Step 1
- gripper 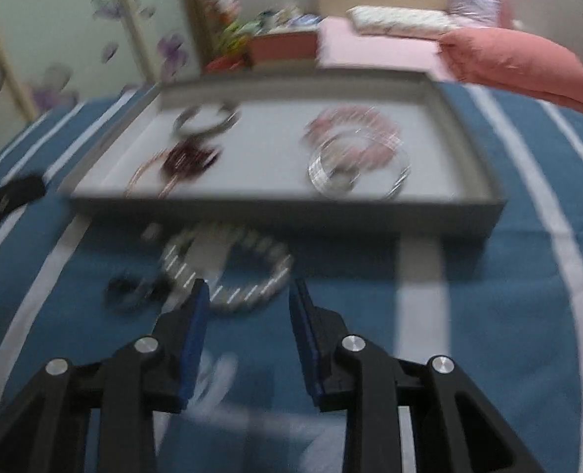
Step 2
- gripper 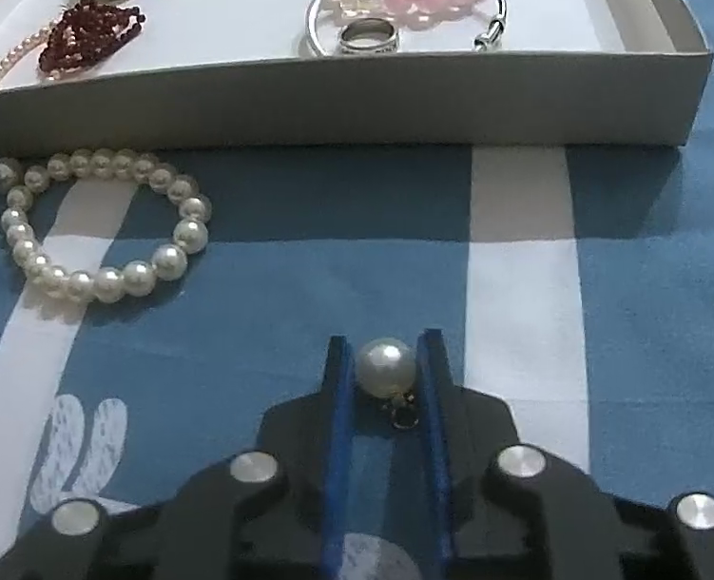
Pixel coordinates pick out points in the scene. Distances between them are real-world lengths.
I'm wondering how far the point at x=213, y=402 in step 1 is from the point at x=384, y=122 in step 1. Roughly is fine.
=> 10 inches
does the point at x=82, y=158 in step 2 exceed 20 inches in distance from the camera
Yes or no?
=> no
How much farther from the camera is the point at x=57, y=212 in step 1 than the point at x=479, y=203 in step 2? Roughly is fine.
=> 3 inches
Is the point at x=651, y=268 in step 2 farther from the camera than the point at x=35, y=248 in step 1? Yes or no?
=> no
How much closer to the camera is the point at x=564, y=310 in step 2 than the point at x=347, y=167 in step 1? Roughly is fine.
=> 3 inches
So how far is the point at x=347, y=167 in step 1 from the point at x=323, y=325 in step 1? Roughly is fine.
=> 6 inches
